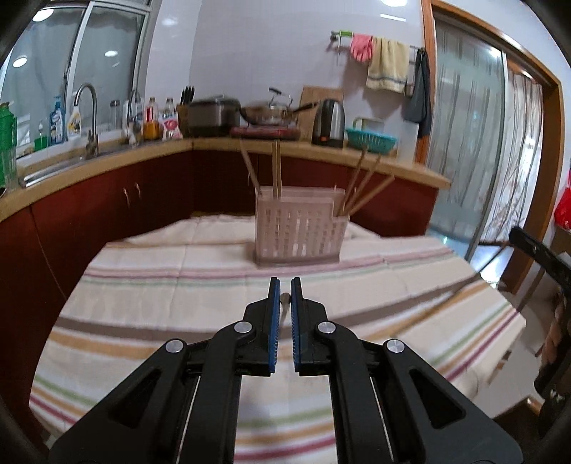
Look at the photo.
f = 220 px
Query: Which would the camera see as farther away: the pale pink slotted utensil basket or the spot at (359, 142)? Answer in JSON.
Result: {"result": "spot at (359, 142)"}
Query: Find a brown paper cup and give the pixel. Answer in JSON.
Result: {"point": null}
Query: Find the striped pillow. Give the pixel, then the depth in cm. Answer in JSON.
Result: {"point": null, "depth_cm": null}
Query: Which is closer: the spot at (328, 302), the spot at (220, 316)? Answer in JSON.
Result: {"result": "spot at (220, 316)"}
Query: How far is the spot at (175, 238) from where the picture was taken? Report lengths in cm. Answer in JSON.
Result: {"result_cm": 51.7}
